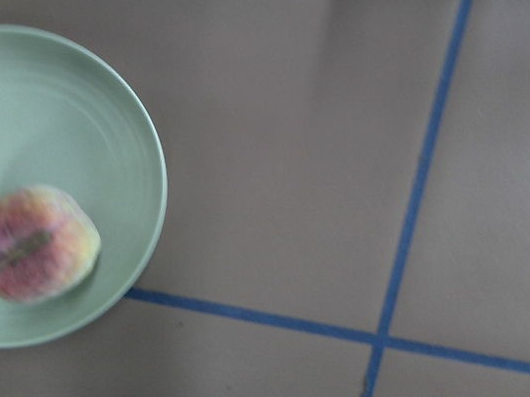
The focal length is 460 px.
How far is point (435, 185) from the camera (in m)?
0.370
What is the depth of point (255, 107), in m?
0.359
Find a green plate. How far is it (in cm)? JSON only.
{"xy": [30, 110], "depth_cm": 34.2}
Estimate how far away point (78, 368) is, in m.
0.356
